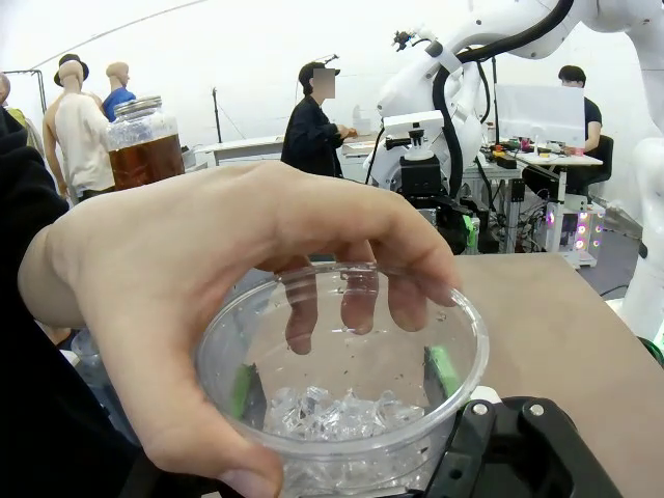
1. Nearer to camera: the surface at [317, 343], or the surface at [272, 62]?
The surface at [317, 343] is nearer the lens.
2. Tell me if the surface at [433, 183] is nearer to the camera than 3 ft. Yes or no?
Yes.
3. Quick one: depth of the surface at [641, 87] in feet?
7.4 ft or so.
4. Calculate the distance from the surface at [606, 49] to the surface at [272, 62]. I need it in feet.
It's about 11.3 ft.
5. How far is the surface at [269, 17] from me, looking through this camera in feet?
About 10.2 ft.
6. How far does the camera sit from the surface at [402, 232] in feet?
I'd say 0.5 ft.
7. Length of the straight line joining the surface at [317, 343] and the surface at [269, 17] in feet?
Around 13.0 ft.
